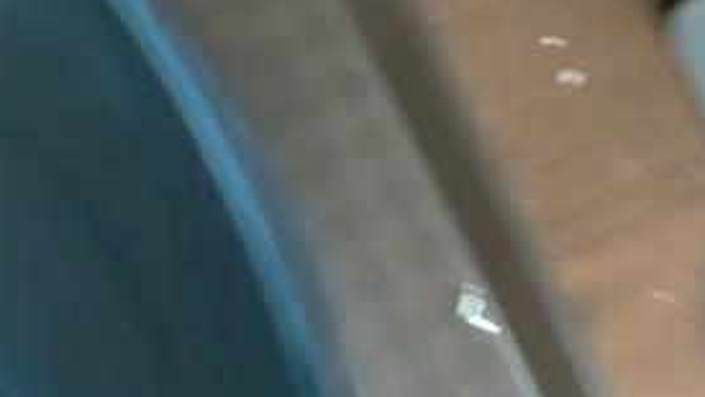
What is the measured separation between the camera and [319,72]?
0.242 m

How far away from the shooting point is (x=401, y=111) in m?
0.250

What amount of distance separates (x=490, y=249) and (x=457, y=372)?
0.125 ft

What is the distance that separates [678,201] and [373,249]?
0.378 feet

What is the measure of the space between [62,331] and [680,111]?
23.7 centimetres

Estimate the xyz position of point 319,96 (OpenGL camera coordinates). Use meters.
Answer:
(-0.010, 0.030, -0.240)

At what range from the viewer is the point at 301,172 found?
0.234 m

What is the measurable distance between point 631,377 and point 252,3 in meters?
0.164

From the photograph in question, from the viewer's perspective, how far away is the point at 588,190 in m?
0.270

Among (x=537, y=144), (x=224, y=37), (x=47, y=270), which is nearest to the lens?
(x=47, y=270)

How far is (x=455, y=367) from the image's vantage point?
0.789ft

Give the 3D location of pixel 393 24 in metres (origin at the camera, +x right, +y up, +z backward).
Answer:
(0.013, 0.054, -0.254)

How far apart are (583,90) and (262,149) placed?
0.114 m

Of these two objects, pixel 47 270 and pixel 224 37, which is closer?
pixel 47 270

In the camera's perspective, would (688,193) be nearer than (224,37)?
No

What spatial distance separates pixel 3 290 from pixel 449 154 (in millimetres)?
154

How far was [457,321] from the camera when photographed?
24.4 centimetres

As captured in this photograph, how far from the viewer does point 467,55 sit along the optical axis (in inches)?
10.33

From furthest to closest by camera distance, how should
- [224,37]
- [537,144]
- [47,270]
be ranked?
[537,144] → [224,37] → [47,270]

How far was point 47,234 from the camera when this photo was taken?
0.121m

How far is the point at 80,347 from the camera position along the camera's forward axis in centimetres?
12.2

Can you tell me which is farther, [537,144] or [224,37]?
[537,144]

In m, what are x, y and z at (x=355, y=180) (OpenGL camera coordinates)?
(0.001, 0.005, -0.240)
